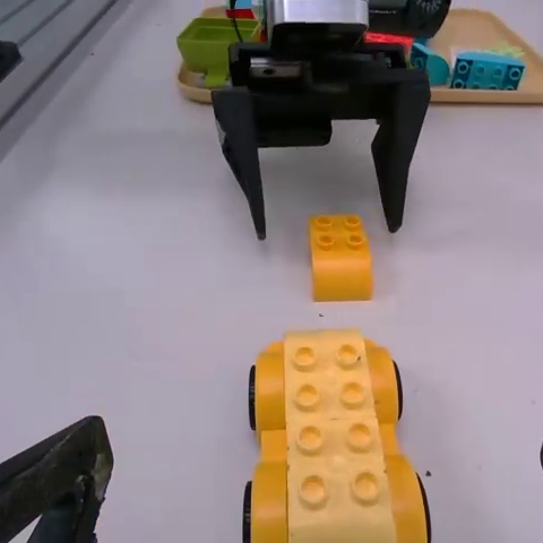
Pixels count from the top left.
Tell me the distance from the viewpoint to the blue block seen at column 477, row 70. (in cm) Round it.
41

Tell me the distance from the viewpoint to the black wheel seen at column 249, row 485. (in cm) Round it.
15

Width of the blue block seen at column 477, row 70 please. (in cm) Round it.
3

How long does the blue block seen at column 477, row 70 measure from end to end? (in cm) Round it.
6

